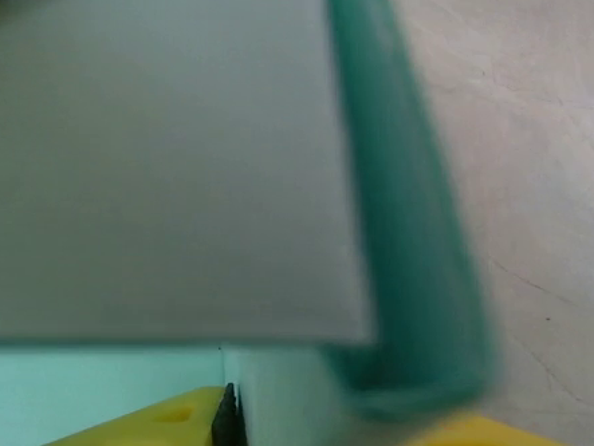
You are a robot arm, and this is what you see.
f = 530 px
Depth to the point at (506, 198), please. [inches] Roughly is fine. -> 6in
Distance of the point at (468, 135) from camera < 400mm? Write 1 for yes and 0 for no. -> 1
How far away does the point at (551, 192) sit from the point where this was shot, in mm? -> 162mm
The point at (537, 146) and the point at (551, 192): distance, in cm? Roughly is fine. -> 2cm
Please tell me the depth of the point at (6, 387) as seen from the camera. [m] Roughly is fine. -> 0.11m
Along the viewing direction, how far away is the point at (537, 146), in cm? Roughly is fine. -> 17cm
